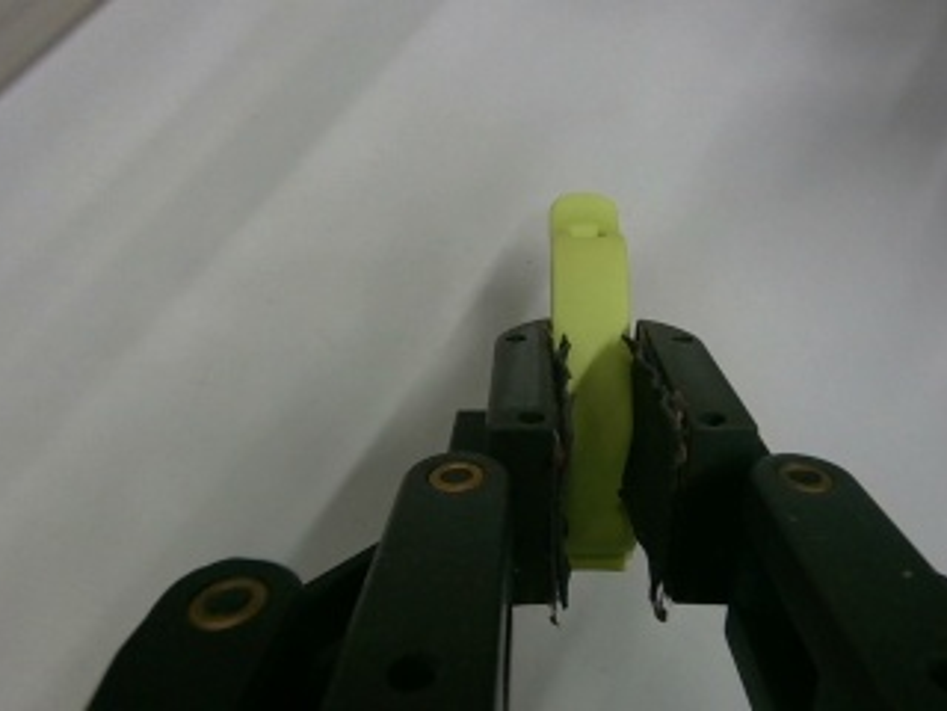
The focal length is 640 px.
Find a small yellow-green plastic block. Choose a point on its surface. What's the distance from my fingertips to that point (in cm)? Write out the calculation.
Where the fingertips would meet: at (587, 398), depth ≈ 11.4 cm
Small yellow-green plastic block: at (587, 241), depth ≈ 9.7 cm
Forward = object depth − fingertip depth = 9.7 − 11.4 = -1.7 cm
Right of the fingertips ≈ -0.1 cm
Down from the fingertips ≈ -2.5 cm
Total distance = √(forward² + right² + down²) = √((-1.7)² + (-0.1)² + (-2.5)²) = 3.0 cm
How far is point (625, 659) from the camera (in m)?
0.126
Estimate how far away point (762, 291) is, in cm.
15.2
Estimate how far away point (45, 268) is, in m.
0.135
